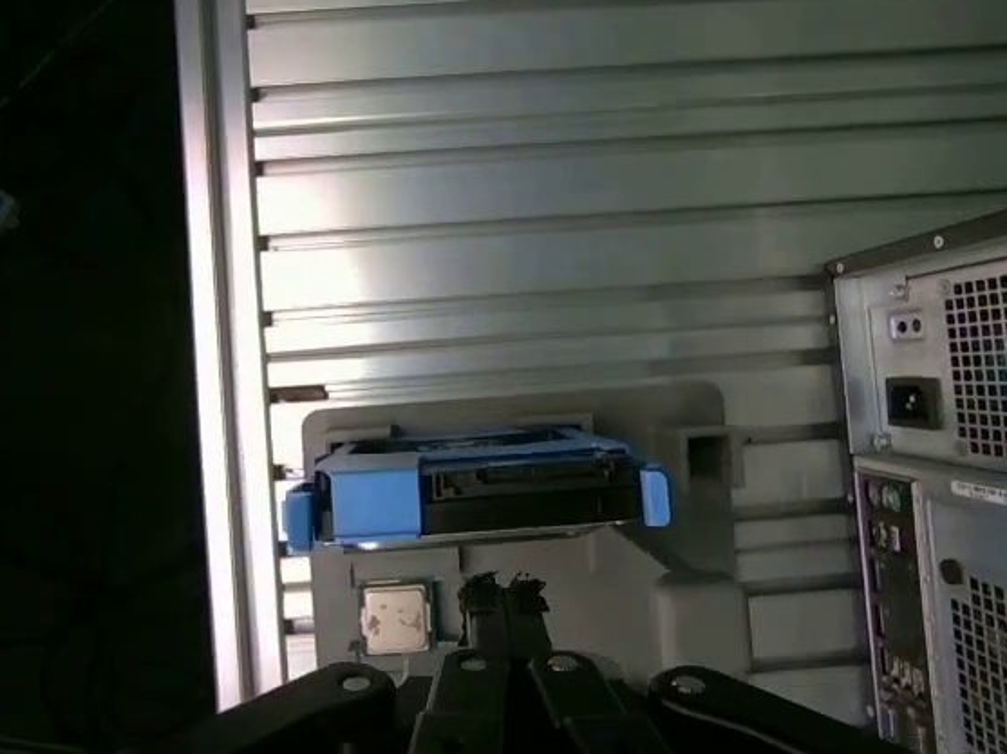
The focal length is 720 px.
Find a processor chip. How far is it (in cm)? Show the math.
Position in the image: (395, 610)
Opposite edges: (393, 585), (397, 654)
Span in pixels = √((397 - 393)² + (654 - 585)²) = 69 px
True span ≈ 3.4 cm
Depth = focal length × true span / span in pixels = 720 × 3.4 / 69 = 35.5 cm
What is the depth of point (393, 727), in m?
0.107
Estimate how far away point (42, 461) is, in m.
1.162
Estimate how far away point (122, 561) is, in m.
1.164
